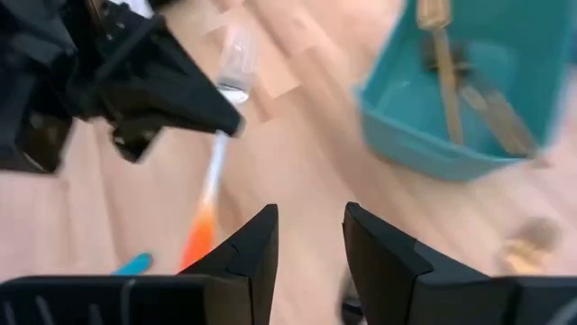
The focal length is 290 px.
the spot at <148, 285> distance from the spot at <134, 246> (cm): 32.0
estimated depth of the spot at <148, 285> (cm): 3.4
Distance (the spot at <449, 176>, the spot at <325, 306>) (cm): 15.7
depth order the spot at <134, 246> vs the spot at <508, 250> - farther: spot at <134, 246>
depth reading for the spot at <325, 306> (cm): 25.0
z offset the spot at <223, 175> from the spot at <14, 101> (cm): 18.7
estimated depth of the spot at <449, 176> (cm): 25.7
